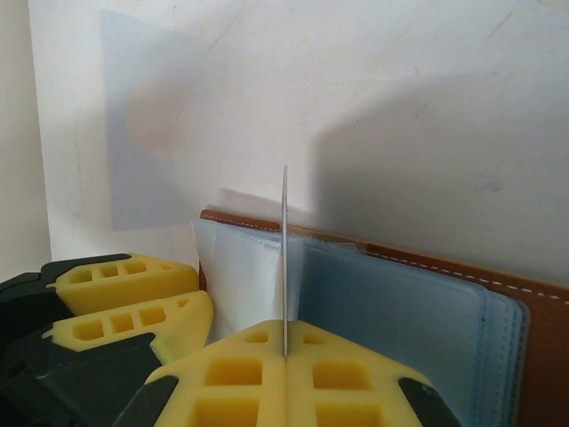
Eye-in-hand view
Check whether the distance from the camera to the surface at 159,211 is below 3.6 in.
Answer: Nope.
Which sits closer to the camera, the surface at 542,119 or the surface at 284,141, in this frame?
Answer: the surface at 542,119
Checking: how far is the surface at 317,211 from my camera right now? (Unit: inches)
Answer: Its depth is about 5 in.
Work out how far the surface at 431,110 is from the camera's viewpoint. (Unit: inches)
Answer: Around 4 in.
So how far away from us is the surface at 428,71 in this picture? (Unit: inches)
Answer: It's about 4 in away.
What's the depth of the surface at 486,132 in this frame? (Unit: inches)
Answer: It's about 3 in away.
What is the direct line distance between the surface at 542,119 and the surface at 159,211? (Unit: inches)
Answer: It comes to 8 in.
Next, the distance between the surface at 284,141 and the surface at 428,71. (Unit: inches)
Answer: I'd say 2 in.
